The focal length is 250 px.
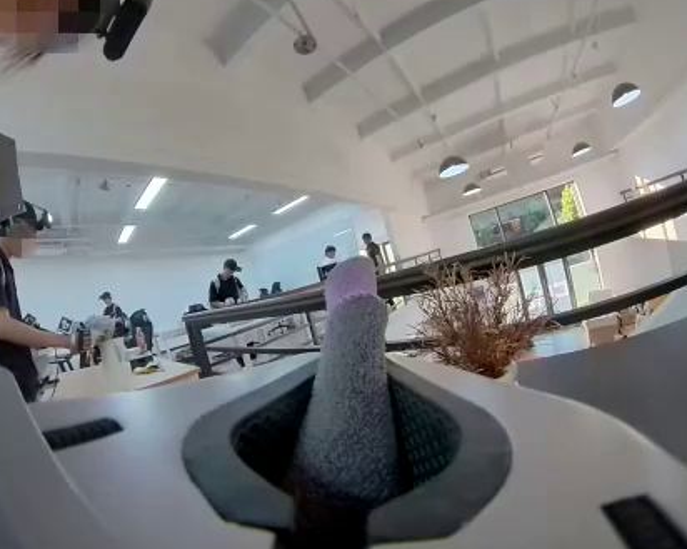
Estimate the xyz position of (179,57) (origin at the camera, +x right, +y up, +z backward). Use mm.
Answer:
(-1648, 2025, -1656)

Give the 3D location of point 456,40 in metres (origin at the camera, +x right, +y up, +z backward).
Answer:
(1.650, 3.341, -2.528)

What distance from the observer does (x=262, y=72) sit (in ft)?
8.44

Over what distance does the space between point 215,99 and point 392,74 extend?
2.72 m

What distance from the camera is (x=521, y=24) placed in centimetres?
208.9

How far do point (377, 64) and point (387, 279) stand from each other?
3.70m

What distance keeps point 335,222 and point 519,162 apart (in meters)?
5.22

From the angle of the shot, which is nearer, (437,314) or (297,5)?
(437,314)

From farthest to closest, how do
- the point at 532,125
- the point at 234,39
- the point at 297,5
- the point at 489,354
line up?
the point at 532,125
the point at 234,39
the point at 297,5
the point at 489,354

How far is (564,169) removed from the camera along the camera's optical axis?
15.858 ft

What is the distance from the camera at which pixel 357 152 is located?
443.4cm

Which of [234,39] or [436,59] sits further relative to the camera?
[436,59]

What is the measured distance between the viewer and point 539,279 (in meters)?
6.68

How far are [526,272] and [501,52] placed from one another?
633.8 cm

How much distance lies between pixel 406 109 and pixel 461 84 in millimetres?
1086

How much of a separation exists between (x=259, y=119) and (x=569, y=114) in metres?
6.92

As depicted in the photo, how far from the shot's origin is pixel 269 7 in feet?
4.05

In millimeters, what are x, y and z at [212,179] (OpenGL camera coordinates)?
(-1248, 862, -2127)

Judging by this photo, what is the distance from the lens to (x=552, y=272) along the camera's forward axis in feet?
21.16

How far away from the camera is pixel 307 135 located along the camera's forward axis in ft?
10.79

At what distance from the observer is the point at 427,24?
209.4cm

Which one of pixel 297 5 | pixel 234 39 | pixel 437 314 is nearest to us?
pixel 437 314

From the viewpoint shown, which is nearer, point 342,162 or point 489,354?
point 489,354
